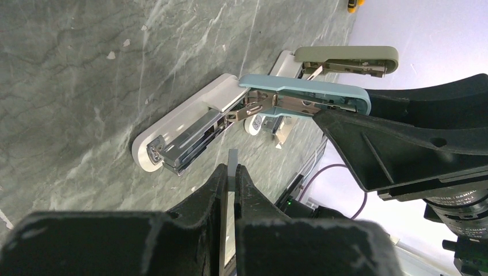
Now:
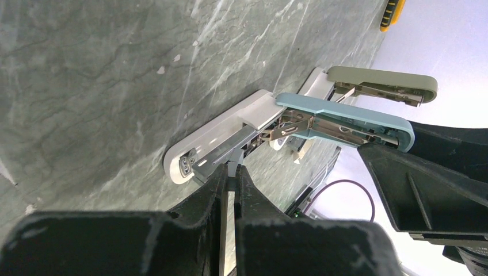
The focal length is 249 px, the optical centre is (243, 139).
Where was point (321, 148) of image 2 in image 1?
[306, 133]
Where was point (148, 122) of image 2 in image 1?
[106, 107]
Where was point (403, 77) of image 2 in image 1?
[365, 50]
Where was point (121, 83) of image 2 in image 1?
[70, 69]
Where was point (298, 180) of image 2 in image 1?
[286, 168]
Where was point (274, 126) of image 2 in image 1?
[240, 107]
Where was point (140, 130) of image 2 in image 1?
[99, 116]
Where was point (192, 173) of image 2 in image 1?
[162, 160]
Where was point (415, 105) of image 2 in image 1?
[380, 76]
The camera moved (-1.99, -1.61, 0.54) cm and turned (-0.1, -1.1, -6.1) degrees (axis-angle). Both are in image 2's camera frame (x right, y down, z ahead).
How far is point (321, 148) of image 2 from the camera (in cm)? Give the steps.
Match in image 1: (306, 133)
Lens distortion: small
Without the rotation = (306, 133) rotated by (0.1, 1.1, 6.1) degrees = (311, 140)
Shift in x = 311 - 321 = -10 px
Pixels from centre = 311 - 243 = 68 px
Depth = (focal length * move right - pixels from centre * move ahead) / shift = (249 * (-1.99) - 68 * 0.54) / (-10) = (-495.51 - 36.72) / (-10) = -532.23 / (-10) = 53.2 cm
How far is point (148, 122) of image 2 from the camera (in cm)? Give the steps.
Match in image 1: (106, 107)
Lens distortion: small
Without the rotation = (106, 107) rotated by (0.1, 1.1, 6.1) degrees = (116, 93)
Shift in x = 116 - 148 = -32 px
Pixels from centre = 116 - 243 = -127 px
Depth = (focal length * move right - pixels from centre * move ahead) / shift = (249 * (-1.99) - (-127) * 0.54) / (-32) = (-495.51 - (-68.58)) / (-32) = -426.93 / (-32) = 13.3 cm
